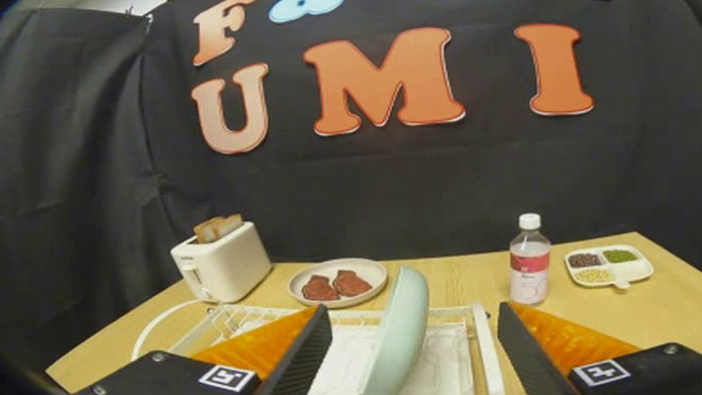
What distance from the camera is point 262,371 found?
0.289ft

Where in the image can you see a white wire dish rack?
(490,370)

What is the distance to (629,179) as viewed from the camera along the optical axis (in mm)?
559

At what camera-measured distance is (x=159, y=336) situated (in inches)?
20.16

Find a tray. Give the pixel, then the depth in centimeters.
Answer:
(609, 264), 44.7 centimeters

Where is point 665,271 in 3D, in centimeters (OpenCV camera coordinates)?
(55.0, 15.7, 37.4)

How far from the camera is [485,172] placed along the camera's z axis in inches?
26.30

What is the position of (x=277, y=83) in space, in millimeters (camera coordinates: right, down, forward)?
(-193, -324, 771)

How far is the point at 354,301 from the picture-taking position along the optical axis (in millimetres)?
548

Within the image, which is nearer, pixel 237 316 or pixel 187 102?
pixel 237 316

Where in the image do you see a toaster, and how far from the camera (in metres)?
(221, 261), 0.611 metres

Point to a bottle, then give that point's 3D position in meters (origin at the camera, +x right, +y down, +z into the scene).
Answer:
(530, 259), at (0.242, 0.098, 0.396)

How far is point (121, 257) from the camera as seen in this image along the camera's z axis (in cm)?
87.6

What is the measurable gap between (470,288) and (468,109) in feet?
1.373

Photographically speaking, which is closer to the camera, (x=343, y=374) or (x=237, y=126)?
(x=343, y=374)

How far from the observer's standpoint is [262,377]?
8.5 cm

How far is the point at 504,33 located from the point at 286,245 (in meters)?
0.811

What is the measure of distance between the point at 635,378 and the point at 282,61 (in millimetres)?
870

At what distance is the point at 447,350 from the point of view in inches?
14.61

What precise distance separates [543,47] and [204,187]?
996 mm

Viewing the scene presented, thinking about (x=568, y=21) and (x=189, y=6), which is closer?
(x=568, y=21)
